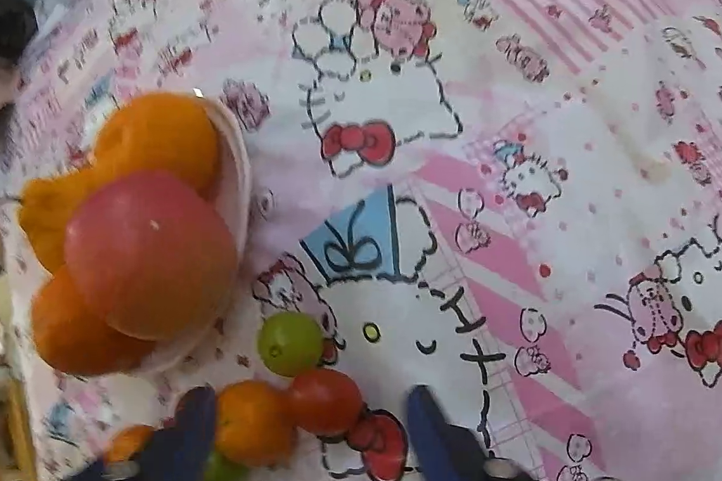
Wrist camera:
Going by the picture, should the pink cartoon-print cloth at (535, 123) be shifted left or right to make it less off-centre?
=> left
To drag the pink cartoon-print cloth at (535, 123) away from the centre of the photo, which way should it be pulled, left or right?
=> right
